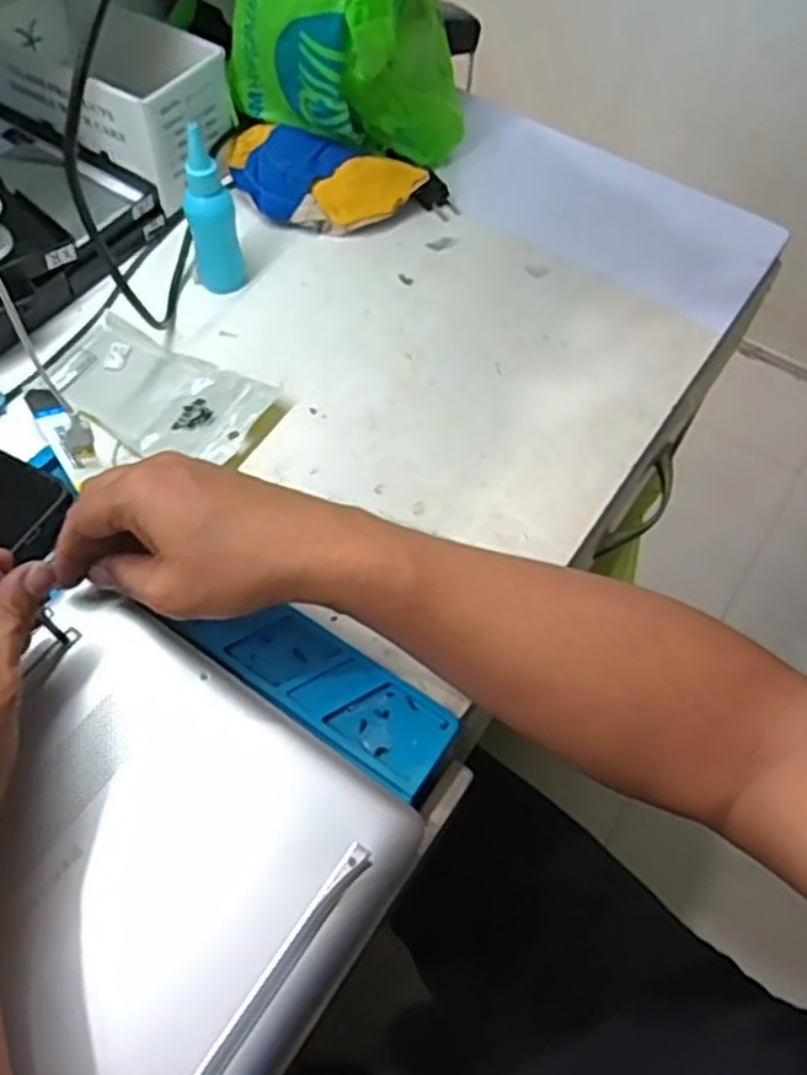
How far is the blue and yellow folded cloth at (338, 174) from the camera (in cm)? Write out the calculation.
Edges: (222, 150), (406, 204)
Physical size ≈ 15.8 cm
Apparent size = √((406 - 222)² + (204 - 150)²) = 192 px
Focal length ≈ 810 px
Distance = focal length × physical size / apparent size = 810 × 15.8 / 192 = 66.7 cm
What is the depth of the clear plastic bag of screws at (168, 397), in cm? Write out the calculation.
Edges: (64, 360), (255, 447)
Physical size ≈ 14.6 cm
Apparent size = √((255 - 64)² + (447 - 360)²) = 210 px
Distance = focal length × physical size / apparent size = 810 × 14.6 / 210 = 56.3 cm
